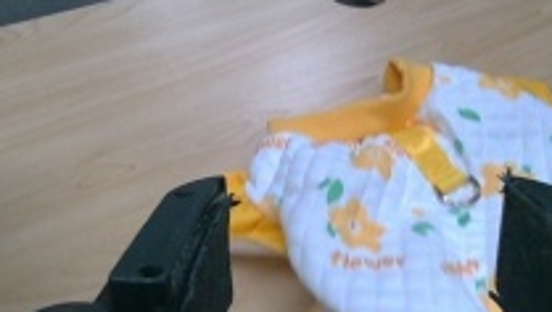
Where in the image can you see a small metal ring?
(463,194)

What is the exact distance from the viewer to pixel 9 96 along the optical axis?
14.49 inches

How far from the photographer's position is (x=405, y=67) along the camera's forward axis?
339 millimetres

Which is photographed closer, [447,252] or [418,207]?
[447,252]

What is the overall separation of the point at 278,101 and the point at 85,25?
16.8cm

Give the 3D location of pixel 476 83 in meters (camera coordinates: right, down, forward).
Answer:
(0.117, -0.042, 0.329)

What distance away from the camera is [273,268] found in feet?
0.886

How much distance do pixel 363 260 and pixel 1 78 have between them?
0.277 meters

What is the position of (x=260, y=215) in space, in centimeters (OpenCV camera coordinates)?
(-0.7, 2.9, 27.8)

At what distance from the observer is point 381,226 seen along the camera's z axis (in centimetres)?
25.1

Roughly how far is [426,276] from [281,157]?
10.2cm

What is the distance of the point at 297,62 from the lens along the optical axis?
399mm

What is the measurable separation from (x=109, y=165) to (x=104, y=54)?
0.373ft

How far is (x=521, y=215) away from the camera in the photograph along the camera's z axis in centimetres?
8.9

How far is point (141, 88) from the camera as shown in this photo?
375mm

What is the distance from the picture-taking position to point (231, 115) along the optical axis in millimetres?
356

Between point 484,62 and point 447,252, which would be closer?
point 447,252

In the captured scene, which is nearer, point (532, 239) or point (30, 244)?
point (532, 239)
